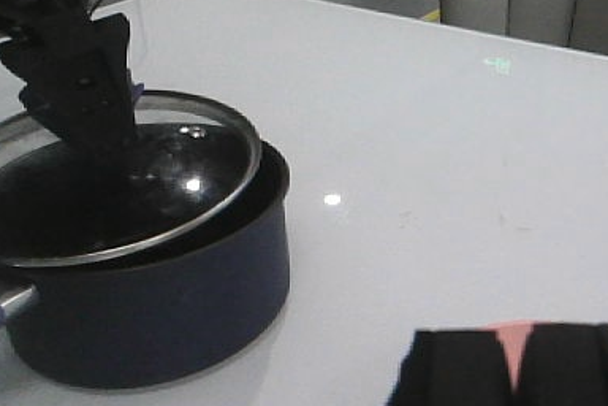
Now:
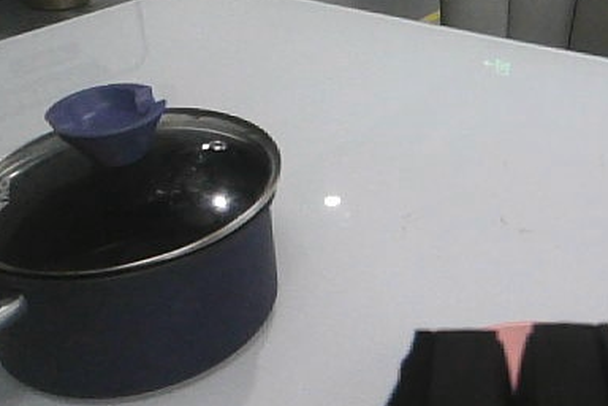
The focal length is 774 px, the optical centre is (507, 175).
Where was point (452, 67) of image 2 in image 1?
[452, 65]
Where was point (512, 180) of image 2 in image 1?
[512, 178]
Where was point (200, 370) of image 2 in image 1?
[200, 368]
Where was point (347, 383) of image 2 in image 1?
[348, 381]
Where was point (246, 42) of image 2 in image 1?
[246, 40]
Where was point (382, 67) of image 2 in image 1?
[382, 65]
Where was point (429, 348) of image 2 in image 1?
on the gripper
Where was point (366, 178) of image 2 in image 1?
[366, 176]
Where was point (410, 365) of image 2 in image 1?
on the gripper
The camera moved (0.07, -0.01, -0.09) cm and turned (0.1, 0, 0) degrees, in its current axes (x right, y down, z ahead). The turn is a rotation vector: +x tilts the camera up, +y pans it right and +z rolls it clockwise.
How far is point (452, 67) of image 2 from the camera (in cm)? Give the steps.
Match in image 1: (452, 65)
Lens distortion: small
With the camera's turn undone = (452, 65) rotated by (-0.1, 0, 0) degrees = (452, 66)
Shift in y = 66 - 67 = -1 px, too small to triangulate
Depth ≈ 85.5 cm
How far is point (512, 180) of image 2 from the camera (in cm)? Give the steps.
Match in image 1: (512, 178)
Lens distortion: small
With the camera's turn undone = (512, 178) rotated by (-0.1, 0, 0) degrees = (512, 179)
Shift in y = 179 - 180 = -1 px, too small to triangulate
Depth ≈ 64.2 cm
